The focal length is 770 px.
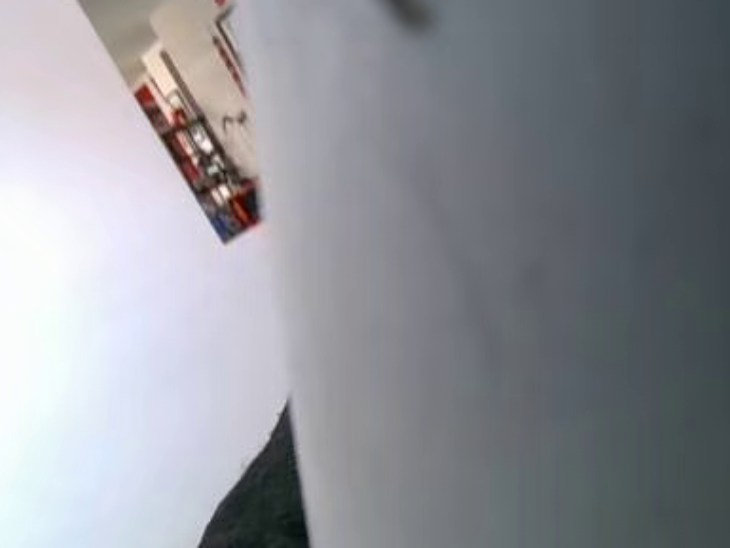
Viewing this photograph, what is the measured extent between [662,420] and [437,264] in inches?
0.73

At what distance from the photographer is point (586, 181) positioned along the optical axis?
0.142ft

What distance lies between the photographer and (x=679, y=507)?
0.05 meters

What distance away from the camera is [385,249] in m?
0.05

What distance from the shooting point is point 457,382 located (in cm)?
5.2

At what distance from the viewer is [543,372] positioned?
0.163 ft

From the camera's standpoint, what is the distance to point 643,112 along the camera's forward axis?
41 mm

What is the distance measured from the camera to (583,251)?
4.5 cm

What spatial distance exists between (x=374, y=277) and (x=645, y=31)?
0.078ft

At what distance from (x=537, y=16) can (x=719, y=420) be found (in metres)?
0.03

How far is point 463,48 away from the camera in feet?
0.14

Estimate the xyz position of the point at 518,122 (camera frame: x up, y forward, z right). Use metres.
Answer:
(0.009, 0.044, 0.009)

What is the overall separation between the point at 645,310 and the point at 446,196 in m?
0.01

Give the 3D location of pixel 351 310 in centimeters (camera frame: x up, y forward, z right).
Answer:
(-0.3, 5.6, -0.1)

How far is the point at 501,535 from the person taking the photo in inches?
2.20

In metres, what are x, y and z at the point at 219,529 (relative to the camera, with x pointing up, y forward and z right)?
(-0.024, 0.074, -0.014)
